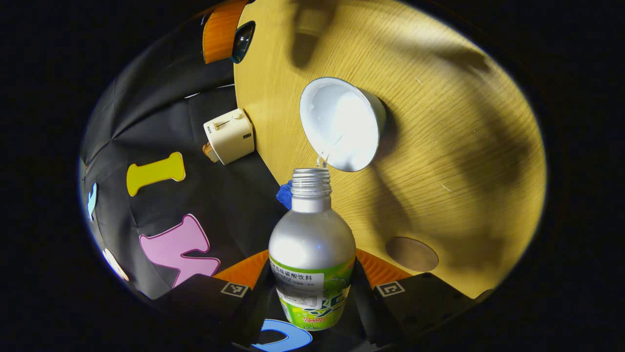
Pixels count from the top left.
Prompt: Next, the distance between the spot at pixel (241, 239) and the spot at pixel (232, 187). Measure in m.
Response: That's roughly 0.194 m.

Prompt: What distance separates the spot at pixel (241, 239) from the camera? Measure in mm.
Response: Roughly 391 mm.

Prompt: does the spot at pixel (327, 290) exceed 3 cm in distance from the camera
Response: Yes.

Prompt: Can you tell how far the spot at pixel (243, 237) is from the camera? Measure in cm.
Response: I'd estimate 39.6 cm.

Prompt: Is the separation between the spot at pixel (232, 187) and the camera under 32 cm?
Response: No.

